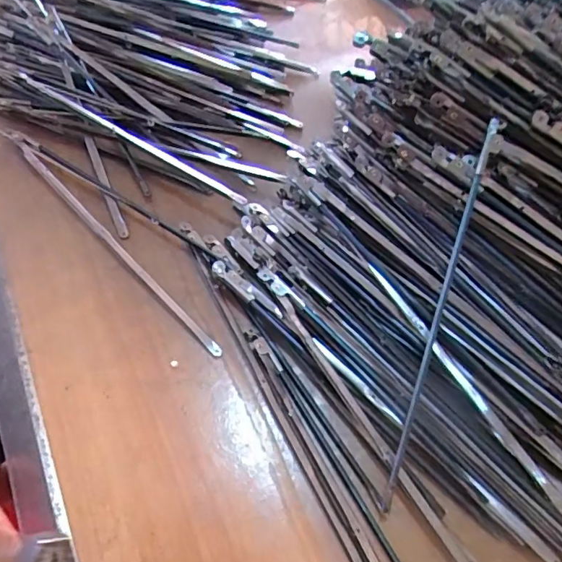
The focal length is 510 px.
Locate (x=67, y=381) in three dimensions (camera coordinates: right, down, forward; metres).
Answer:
(-0.097, 0.046, 0.229)

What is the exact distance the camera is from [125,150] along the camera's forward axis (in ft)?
0.98

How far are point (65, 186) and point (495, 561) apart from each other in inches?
10.99

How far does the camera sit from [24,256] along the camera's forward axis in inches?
10.31

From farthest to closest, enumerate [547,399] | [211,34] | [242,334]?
[211,34] > [242,334] > [547,399]

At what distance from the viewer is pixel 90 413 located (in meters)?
0.22

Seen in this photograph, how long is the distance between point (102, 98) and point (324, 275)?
185 millimetres

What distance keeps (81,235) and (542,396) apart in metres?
0.24

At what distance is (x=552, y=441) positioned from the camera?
0.21 metres

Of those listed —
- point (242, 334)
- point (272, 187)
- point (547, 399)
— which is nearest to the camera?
point (547, 399)

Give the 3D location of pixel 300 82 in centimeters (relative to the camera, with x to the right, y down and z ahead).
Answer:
(1.4, -13.9, 35.5)

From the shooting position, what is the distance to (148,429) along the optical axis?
0.22 meters

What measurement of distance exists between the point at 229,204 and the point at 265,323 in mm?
81

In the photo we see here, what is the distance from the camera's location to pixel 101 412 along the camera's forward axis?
22.4 centimetres

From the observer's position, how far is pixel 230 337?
244mm

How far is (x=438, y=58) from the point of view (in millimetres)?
216

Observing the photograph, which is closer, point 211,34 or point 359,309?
point 359,309

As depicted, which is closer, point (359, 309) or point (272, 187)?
point (359, 309)

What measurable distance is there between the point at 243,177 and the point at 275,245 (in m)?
0.05

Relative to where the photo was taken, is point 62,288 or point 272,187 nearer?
point 62,288

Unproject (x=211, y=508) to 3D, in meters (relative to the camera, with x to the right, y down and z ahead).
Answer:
(-0.028, 0.093, 0.206)

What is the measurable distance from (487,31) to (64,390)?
242 millimetres

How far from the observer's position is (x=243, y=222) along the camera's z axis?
0.27 m
